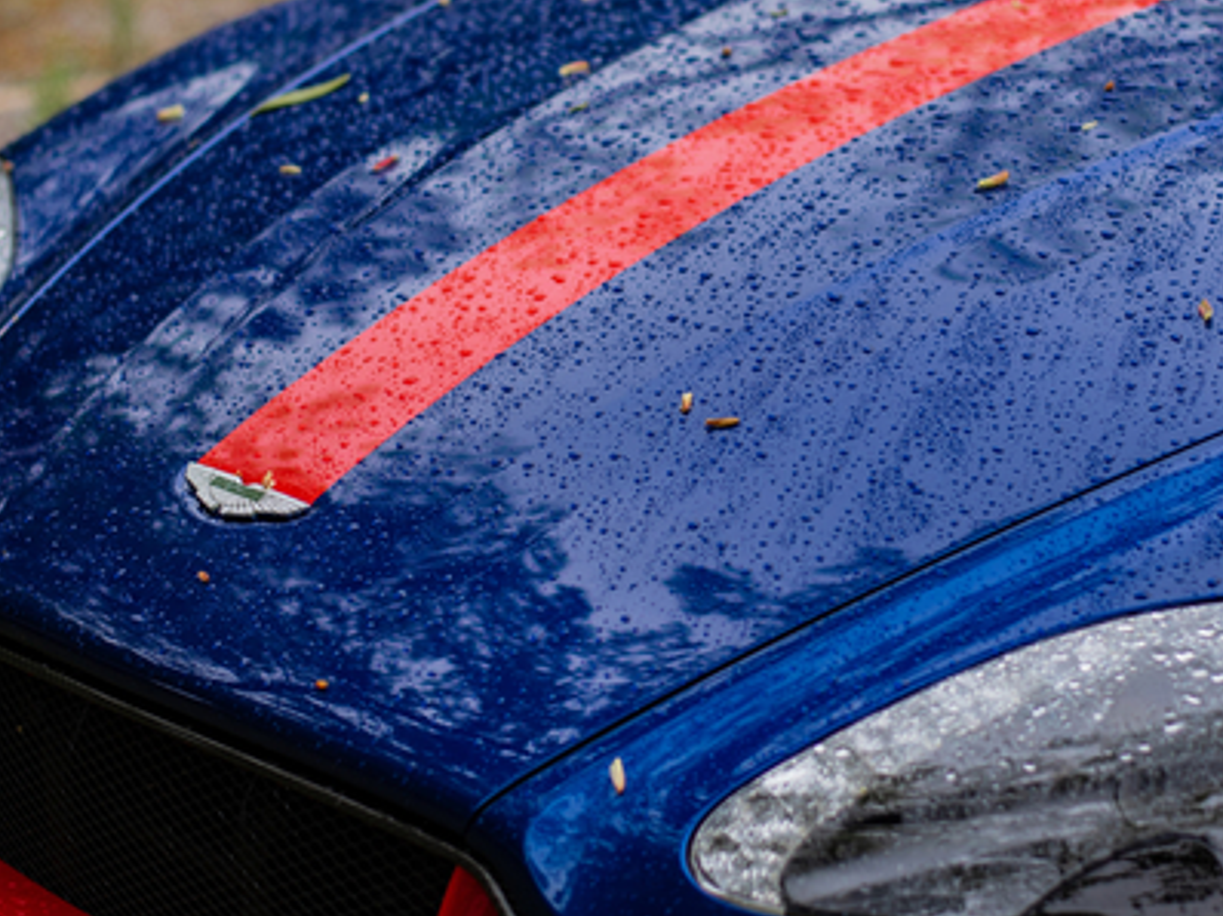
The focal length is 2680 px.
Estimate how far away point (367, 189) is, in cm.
253.9
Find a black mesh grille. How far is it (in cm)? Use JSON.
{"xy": [182, 846], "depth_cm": 211.9}
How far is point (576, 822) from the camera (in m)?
1.93
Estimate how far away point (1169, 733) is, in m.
1.91
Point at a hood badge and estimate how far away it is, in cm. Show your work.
Location: (241, 496)
Opposite edges: (188, 481), (308, 508)
Span in the image = √((308 - 188)² + (508 - 481)²) = 123 px
Physical span ≈ 10.0 cm
Distance from the camera = focal length · physical span / span in the image = 2680 · 10.0 / 123 = 217.9 cm
